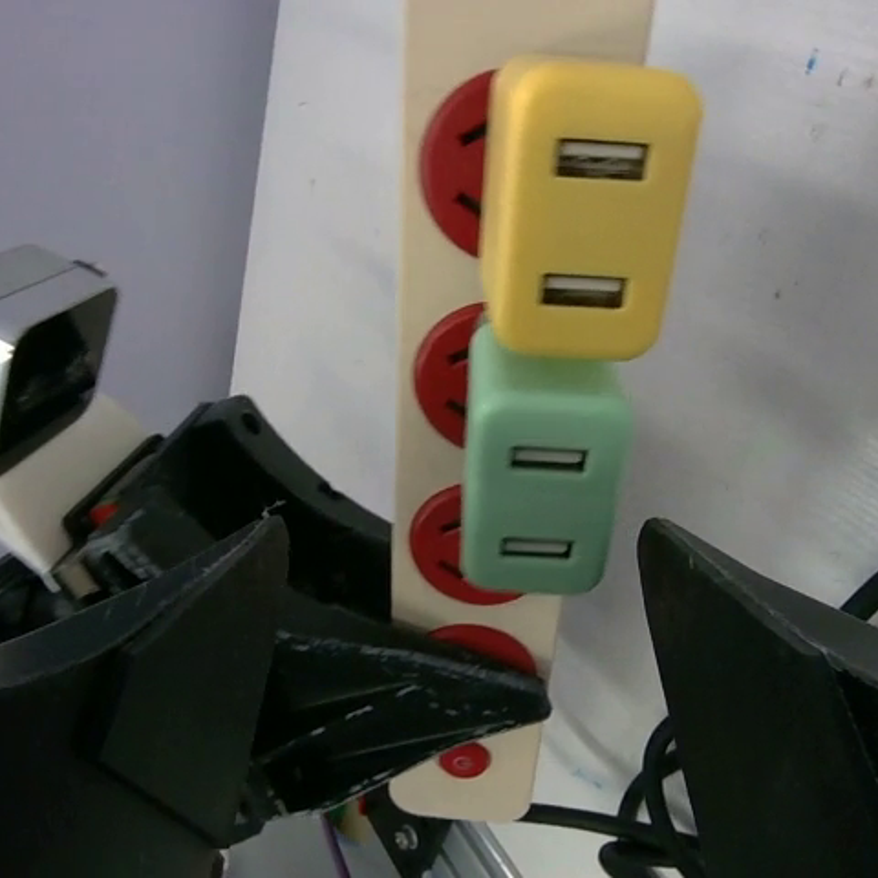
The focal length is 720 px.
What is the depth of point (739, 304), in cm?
22.4
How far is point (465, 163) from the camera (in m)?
0.14
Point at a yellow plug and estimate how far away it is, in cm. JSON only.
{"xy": [593, 138], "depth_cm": 9.8}
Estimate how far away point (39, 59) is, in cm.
41.2
